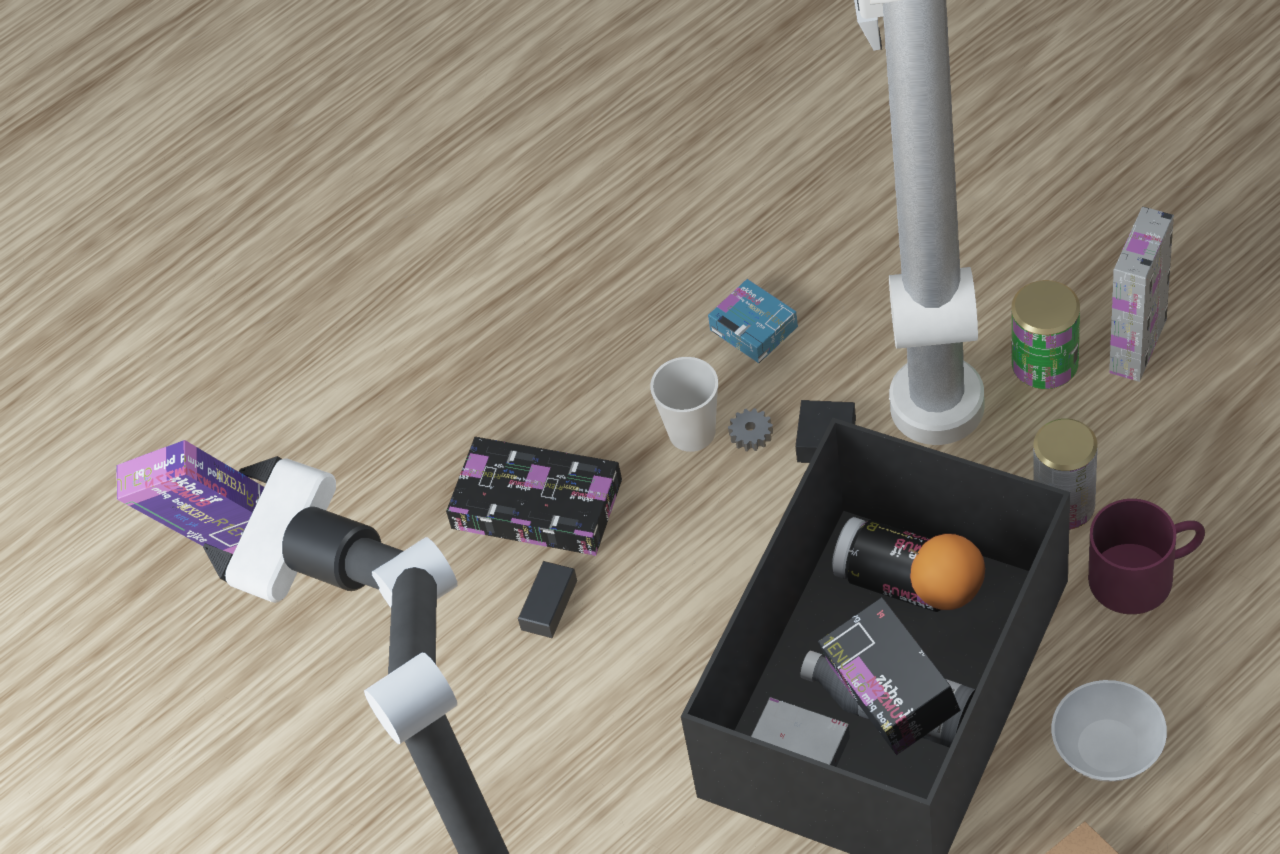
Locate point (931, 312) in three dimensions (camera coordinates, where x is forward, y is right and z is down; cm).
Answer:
(294.9, 30.4, -11.9)

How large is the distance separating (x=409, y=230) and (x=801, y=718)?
837 mm

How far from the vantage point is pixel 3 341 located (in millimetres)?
3340

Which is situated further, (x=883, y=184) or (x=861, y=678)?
(x=883, y=184)

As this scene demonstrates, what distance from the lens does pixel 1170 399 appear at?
311.0 centimetres

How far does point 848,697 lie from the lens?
2.88 m

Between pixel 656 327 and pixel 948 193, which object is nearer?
pixel 948 193

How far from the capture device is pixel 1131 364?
122.34 inches

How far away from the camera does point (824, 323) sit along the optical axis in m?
3.22

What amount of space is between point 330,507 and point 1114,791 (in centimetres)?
92.0

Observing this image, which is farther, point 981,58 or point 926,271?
point 981,58

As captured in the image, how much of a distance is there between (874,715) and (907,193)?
0.53m

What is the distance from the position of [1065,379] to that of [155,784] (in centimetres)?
107.9

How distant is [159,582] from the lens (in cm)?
311.9

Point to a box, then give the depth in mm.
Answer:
(753,320), 3197 mm

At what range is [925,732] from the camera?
2.82m

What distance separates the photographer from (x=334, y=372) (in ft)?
10.69

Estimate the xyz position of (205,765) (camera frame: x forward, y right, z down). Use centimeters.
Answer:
(297.9, -45.7, 35.6)
